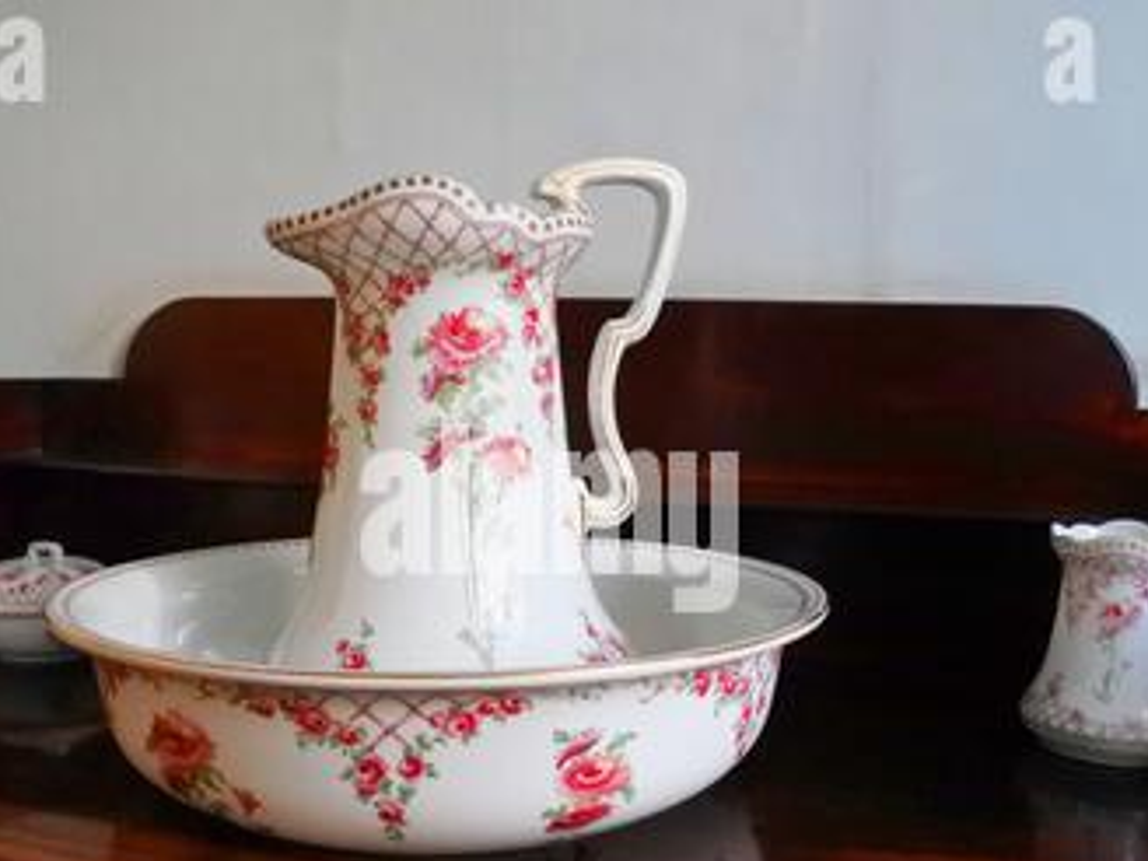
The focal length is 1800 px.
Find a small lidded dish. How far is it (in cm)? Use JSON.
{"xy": [19, 603], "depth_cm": 120.7}
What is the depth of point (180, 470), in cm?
129.9
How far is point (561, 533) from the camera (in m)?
0.94
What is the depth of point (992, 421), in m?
1.13
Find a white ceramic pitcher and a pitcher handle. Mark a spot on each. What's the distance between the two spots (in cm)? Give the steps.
White ceramic pitcher: pixel (463, 428), depth ≈ 90.4 cm
Pitcher handle: pixel (624, 323), depth ≈ 95.4 cm
Offset across the image ≈ 10.2 cm
Depth offset = 95.4 - 90.4 = 5.0 cm
Straight-line distance = √(offset across the image² + depth offset²) = √(10.2² + 5.0²) = 11.4 cm
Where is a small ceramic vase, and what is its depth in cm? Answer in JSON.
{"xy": [1114, 649], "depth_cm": 98.2}
